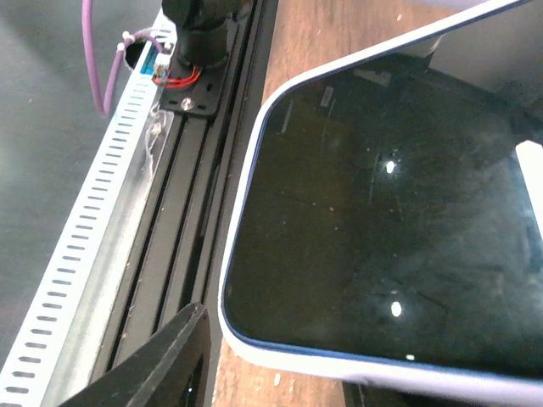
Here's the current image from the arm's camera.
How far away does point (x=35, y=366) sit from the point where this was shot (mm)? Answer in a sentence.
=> That's 272 mm.
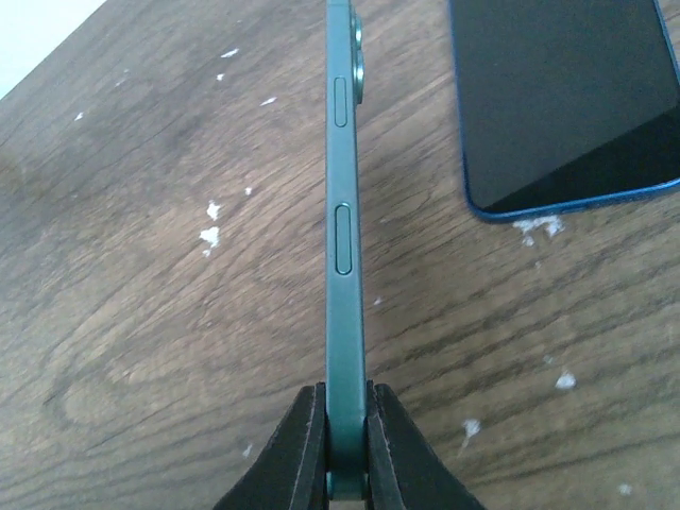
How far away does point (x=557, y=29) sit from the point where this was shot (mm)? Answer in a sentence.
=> That's 159 mm.
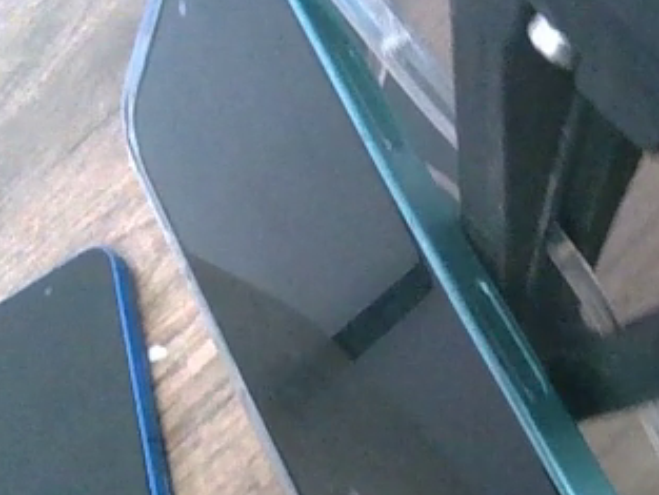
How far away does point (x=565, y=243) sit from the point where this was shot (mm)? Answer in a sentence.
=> That's 115 mm.
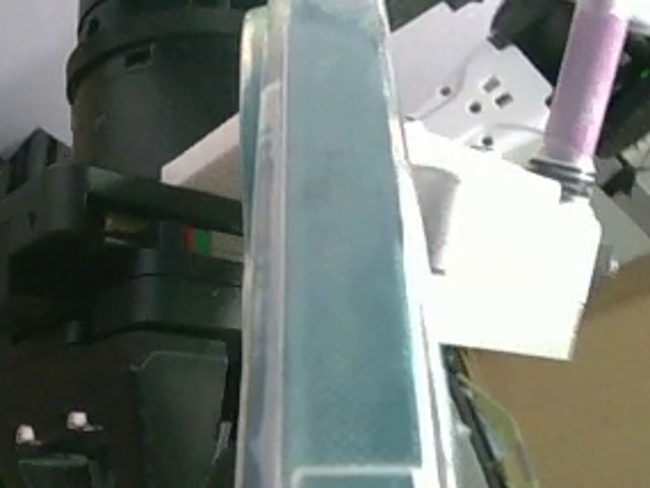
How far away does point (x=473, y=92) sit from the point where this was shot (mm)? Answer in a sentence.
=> That's 447 mm.
